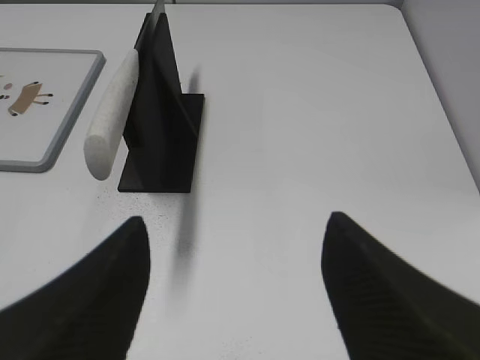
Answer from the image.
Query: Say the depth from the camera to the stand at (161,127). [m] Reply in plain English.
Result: Measured from the camera, the stand at (161,127) is 0.383 m away.
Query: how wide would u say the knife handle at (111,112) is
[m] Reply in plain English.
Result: The knife handle at (111,112) has a width of 0.023 m.
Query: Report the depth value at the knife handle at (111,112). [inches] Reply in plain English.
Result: The knife handle at (111,112) has a depth from the camera of 10.5 in.
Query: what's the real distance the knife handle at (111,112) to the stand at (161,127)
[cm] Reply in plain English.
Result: Straight-line distance, the knife handle at (111,112) to the stand at (161,127): 11.6 cm.
